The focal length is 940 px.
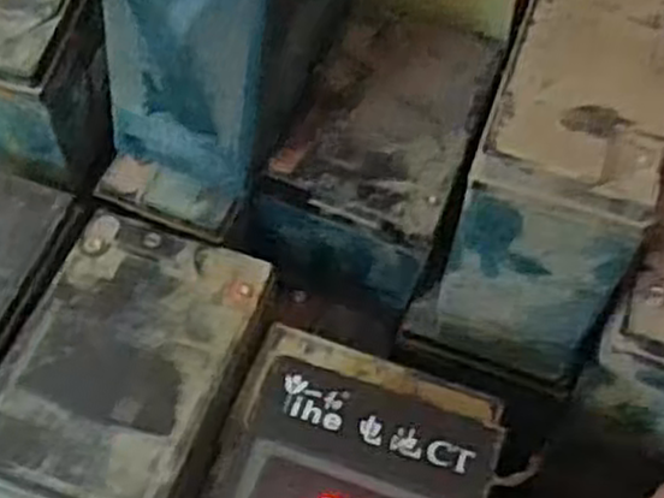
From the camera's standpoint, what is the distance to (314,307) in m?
0.56

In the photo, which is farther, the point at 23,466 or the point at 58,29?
the point at 58,29

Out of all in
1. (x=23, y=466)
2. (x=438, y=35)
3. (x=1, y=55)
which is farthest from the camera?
(x=438, y=35)

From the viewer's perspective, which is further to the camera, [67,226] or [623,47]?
[67,226]

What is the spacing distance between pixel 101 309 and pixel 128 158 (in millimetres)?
100

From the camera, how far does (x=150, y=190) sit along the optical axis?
492 millimetres

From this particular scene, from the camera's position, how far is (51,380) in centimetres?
41.1

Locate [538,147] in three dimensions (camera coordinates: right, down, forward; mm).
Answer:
(83, -41, 381)

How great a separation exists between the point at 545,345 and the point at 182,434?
19.5cm

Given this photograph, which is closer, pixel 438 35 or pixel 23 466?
pixel 23 466

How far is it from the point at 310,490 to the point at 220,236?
184mm

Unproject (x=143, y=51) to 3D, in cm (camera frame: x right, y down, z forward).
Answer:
(-8.5, -8.9, 41.9)

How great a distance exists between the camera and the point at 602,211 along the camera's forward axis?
1.259 feet

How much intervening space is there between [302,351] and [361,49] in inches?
7.45

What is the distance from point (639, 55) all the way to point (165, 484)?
0.27 metres

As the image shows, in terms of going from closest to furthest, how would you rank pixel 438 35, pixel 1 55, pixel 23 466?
pixel 23 466
pixel 1 55
pixel 438 35

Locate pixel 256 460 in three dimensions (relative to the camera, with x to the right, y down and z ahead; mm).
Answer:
(-28, 79, 347)

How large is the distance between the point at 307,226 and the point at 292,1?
4.98 inches

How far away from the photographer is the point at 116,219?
18.30 inches

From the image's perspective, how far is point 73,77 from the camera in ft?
1.58

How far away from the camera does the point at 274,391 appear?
36.2 cm

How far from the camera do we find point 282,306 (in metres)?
0.57

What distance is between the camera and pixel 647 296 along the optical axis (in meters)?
0.44
